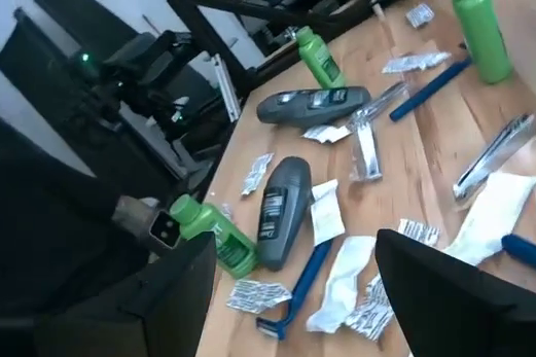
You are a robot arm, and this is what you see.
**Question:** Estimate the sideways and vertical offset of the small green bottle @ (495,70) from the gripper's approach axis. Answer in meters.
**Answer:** The gripper should go 0.183 m right and 0.048 m up.

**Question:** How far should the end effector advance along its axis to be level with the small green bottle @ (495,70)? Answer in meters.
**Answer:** 0.205 m from the fingertips.

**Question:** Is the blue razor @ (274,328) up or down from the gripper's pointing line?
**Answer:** In the end effector's frame, pointing straight at the blue razor @ (274,328) requires the gripper to move down.

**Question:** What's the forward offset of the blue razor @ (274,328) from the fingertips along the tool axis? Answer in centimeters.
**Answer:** It's 9.5 cm.

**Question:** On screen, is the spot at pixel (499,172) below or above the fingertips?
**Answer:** In the 2D image, the spot at pixel (499,172) is above the fingertips.

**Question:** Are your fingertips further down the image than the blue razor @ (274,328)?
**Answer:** No.

